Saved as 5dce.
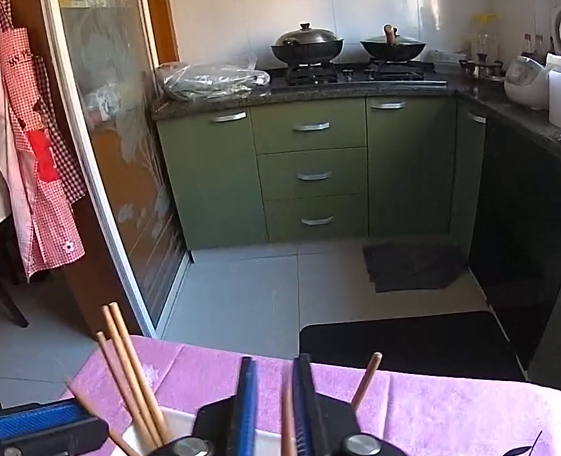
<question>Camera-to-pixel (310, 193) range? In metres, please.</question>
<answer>1.78 m.</answer>
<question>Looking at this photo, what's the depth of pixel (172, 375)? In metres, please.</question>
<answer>0.45 m.</answer>
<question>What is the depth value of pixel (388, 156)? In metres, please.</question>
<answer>1.67 m.</answer>
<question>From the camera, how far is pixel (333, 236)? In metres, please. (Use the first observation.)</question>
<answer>1.89 m.</answer>
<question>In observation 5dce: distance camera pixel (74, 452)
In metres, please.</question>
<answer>0.13 m.</answer>
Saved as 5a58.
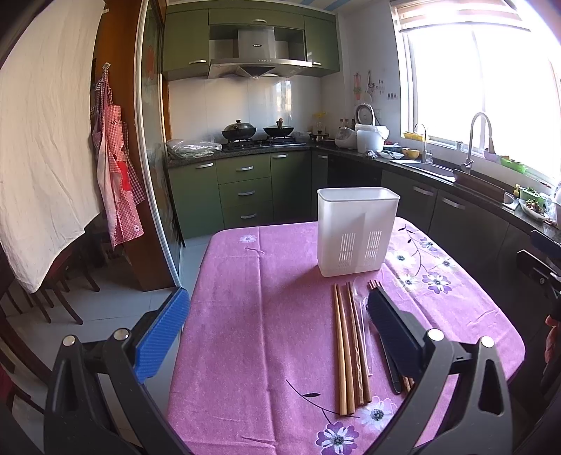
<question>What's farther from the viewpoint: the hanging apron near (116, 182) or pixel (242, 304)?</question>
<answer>The hanging apron near (116, 182).</answer>
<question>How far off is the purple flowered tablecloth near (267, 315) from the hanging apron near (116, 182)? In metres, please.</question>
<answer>1.09 m.</answer>
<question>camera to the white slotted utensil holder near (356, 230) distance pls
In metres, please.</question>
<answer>0.36 m.</answer>
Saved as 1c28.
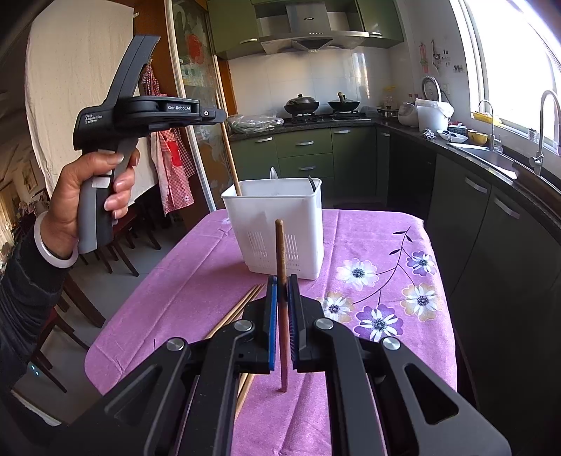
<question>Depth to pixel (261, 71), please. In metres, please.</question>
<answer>1.78 m.</answer>
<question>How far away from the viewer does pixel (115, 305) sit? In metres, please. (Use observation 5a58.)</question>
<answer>1.18 m.</answer>
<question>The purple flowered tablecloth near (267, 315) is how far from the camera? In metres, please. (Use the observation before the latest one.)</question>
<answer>0.33 m.</answer>
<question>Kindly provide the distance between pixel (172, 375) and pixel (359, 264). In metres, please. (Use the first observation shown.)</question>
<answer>1.50 m.</answer>
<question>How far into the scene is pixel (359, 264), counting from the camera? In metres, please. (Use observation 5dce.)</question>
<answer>1.86 m.</answer>
